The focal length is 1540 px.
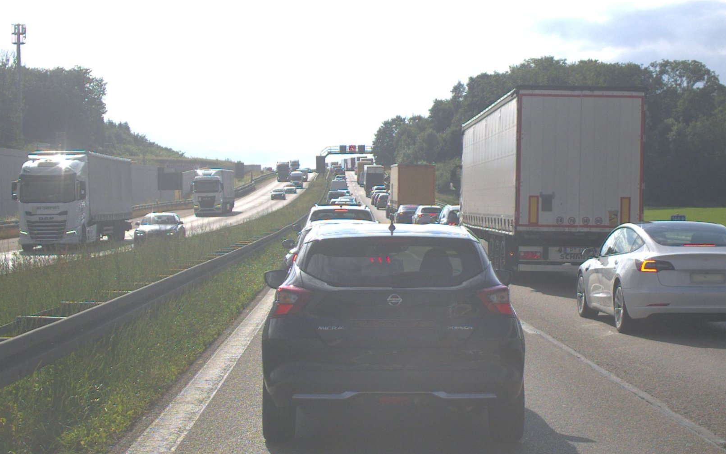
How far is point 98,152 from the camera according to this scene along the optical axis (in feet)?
221

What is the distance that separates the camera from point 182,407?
483 inches

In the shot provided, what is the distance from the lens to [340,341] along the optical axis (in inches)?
386

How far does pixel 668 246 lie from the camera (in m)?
19.4

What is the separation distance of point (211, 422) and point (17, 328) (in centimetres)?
164

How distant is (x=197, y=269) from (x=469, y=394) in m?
12.5

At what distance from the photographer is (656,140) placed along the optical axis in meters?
30.6

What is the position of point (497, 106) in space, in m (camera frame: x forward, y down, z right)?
(30.69, -2.38, 2.67)

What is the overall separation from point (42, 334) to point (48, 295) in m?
2.14

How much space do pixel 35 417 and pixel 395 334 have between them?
7.99ft

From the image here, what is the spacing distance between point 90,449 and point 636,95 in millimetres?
22068

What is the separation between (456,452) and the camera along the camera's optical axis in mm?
9998

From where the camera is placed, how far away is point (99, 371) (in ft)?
41.6

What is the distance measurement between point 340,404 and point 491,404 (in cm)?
95

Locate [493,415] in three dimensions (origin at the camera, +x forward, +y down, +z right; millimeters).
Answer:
(10089, 1223, 852)

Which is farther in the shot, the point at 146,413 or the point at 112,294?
the point at 112,294

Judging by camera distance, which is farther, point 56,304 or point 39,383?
point 56,304

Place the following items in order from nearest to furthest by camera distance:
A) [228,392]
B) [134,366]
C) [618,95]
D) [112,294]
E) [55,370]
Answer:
1. [55,370]
2. [134,366]
3. [228,392]
4. [112,294]
5. [618,95]

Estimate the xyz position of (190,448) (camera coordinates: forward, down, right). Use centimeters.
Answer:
(1013, 145, -113)

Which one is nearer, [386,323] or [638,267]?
[386,323]

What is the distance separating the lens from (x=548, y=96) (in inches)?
1201

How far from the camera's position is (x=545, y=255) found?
30665mm

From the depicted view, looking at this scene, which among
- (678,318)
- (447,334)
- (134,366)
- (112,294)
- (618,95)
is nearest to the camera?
(447,334)
